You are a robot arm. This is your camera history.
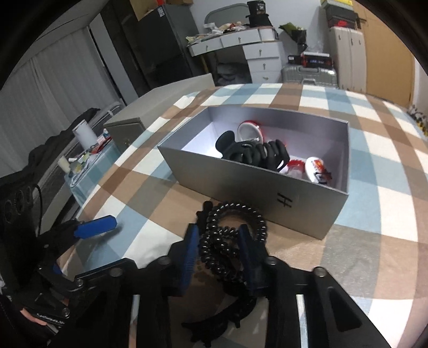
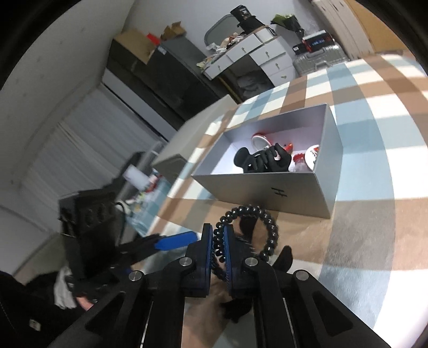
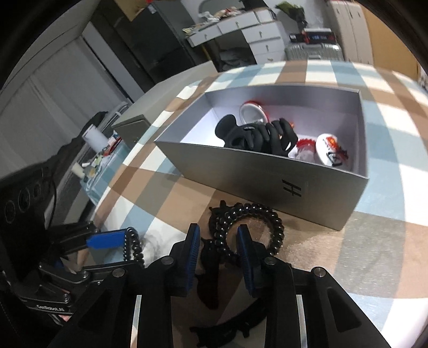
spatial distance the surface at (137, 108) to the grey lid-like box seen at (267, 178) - 59.5 centimeters
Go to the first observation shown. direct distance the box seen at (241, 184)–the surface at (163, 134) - 28.5 centimeters
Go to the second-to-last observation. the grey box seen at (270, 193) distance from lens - 15.0 centimeters
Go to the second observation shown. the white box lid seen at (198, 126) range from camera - 57.6 centimeters
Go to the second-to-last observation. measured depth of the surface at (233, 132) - 25.5 centimeters
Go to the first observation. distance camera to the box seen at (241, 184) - 13.0 centimeters
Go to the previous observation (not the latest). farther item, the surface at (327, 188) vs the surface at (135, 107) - the surface at (135, 107)
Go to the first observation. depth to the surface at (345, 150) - 11.1 centimeters
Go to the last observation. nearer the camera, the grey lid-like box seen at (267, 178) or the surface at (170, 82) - the grey lid-like box seen at (267, 178)
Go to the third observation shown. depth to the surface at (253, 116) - 17.7 centimeters
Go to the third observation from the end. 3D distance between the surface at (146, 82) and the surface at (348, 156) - 278.6 centimeters
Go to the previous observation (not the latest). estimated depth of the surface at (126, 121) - 280.3 centimeters
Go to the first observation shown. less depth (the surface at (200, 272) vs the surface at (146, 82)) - the surface at (200, 272)
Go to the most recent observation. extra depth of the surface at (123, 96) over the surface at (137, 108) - 194.3 centimeters
